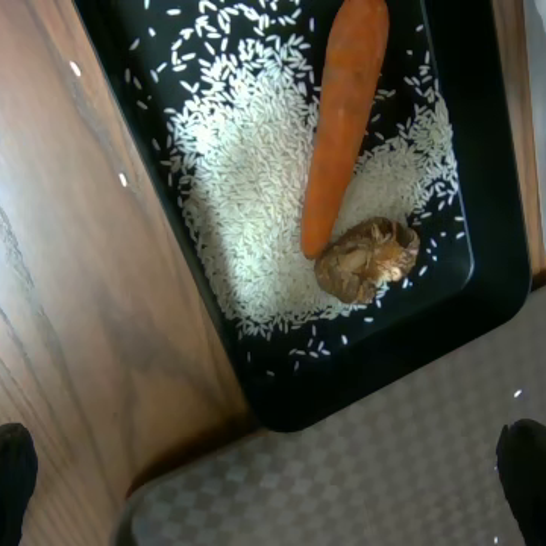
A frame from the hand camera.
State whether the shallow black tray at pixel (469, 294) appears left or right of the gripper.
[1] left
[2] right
2
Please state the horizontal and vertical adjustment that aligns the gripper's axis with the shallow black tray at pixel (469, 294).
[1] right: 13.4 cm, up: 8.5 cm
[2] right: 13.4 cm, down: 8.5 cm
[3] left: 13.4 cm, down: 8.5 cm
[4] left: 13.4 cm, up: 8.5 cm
2
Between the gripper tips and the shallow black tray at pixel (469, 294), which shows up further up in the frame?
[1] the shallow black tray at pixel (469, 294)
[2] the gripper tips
1
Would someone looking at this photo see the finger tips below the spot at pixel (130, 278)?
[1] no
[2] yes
2
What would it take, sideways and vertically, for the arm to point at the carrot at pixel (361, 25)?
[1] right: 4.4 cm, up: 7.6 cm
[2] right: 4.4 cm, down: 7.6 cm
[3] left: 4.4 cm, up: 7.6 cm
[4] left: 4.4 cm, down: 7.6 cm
1
